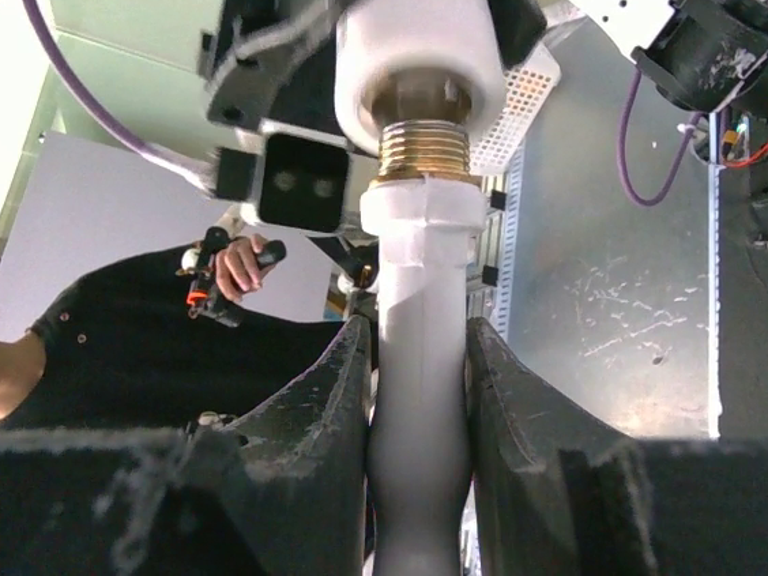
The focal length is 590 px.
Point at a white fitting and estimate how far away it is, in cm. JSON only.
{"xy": [418, 21], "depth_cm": 13.4}
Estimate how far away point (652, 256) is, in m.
0.605
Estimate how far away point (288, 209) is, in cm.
25.8
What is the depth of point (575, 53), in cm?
83.4
